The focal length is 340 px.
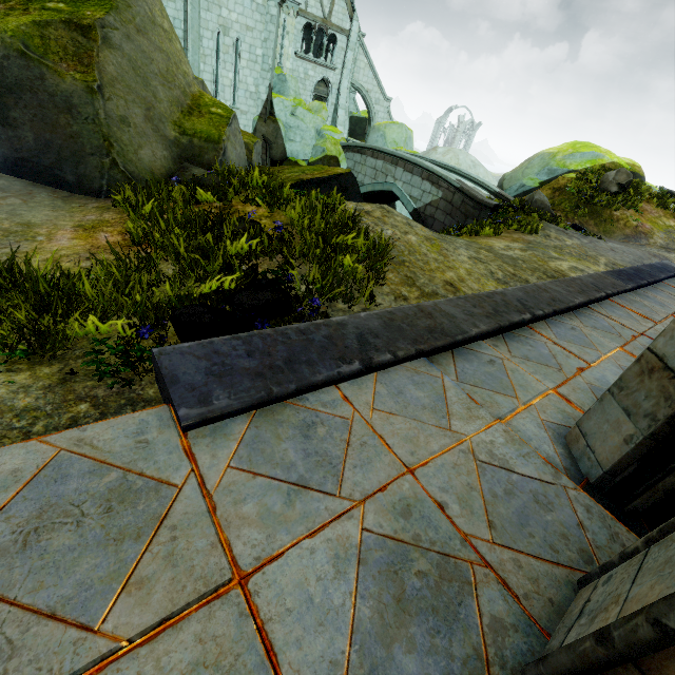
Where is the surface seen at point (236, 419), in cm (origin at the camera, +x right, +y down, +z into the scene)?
(-63, 51, 212)

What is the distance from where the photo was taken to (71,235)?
423 cm

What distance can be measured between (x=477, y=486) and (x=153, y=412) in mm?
2037

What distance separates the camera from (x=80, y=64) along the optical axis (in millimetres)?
5566

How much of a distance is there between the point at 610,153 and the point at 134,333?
80.9ft

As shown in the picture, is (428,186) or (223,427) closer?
(223,427)

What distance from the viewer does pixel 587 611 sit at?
1.46m

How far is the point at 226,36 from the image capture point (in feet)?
55.1

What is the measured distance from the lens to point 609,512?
2.27 meters

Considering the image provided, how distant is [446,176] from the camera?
612 inches

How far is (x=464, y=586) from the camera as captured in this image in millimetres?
1626

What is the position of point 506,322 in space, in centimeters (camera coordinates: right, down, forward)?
(207, -19, 412)

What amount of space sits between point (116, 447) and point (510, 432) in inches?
104

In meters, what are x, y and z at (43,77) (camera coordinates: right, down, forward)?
(-4.61, -4.08, 5.29)

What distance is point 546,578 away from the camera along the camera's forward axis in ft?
5.79

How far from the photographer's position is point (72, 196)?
17.5ft

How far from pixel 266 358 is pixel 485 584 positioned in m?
1.86

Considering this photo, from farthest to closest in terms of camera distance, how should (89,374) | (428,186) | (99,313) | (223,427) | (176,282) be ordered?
(428,186), (176,282), (99,313), (89,374), (223,427)

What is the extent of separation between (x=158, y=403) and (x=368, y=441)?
1447mm

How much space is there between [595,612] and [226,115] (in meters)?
10.0

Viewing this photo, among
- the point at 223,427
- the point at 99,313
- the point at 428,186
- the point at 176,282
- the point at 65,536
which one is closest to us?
the point at 65,536

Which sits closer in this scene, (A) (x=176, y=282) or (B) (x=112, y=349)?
(B) (x=112, y=349)

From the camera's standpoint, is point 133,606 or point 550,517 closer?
point 133,606
